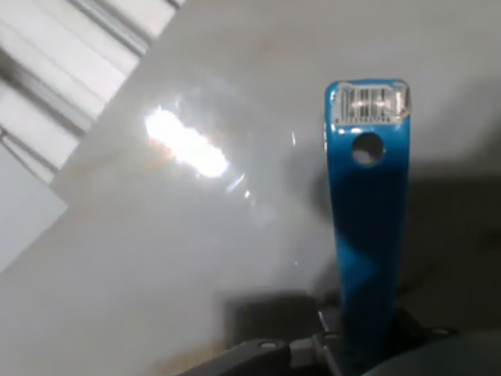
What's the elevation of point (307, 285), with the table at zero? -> Its height is 0.0 inches.
